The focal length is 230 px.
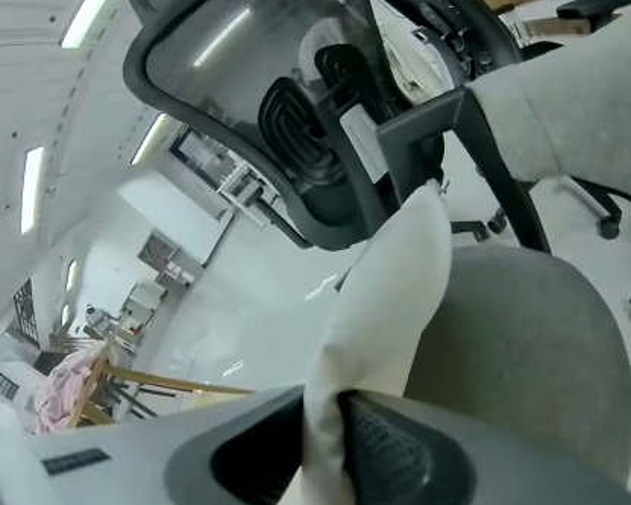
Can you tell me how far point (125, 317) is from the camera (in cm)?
435.8

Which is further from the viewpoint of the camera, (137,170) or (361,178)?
(137,170)

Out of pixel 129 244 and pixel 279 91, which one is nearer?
pixel 279 91

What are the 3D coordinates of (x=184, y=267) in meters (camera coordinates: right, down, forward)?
(-2.572, 0.253, 4.188)

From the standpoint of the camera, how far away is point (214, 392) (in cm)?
89.1

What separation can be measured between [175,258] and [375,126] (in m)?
4.646

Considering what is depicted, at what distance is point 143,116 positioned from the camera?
11.349ft

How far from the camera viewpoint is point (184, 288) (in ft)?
14.873

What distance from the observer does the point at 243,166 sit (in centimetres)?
262.3

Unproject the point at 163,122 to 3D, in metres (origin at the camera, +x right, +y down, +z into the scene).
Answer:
(-2.833, -2.487, 3.641)

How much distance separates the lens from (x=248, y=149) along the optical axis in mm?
451

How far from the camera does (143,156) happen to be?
4004mm

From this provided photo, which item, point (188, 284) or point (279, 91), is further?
point (188, 284)

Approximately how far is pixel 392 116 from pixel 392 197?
187 mm

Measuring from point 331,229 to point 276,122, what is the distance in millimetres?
273

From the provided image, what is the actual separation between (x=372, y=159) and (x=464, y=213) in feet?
2.214

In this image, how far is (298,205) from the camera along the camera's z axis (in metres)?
0.552

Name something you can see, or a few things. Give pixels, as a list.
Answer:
- grey seat [522,349]
- cushion [386,288]
